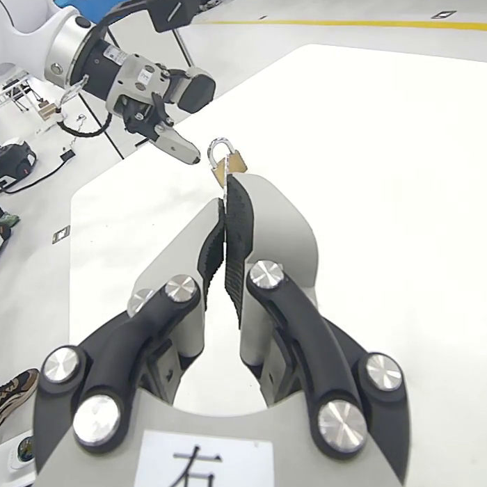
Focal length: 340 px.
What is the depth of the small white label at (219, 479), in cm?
5.4
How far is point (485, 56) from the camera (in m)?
1.701
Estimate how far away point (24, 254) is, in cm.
214.8
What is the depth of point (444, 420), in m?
0.174
